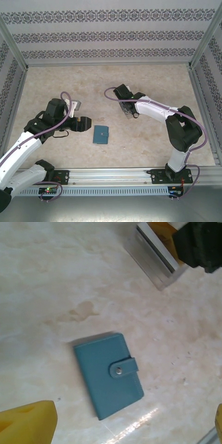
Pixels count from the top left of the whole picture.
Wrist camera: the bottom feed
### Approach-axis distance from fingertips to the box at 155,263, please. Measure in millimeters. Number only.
268

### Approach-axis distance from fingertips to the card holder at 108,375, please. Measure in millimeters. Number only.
149

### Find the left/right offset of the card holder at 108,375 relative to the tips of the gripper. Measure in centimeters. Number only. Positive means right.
-3.9

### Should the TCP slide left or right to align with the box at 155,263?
right

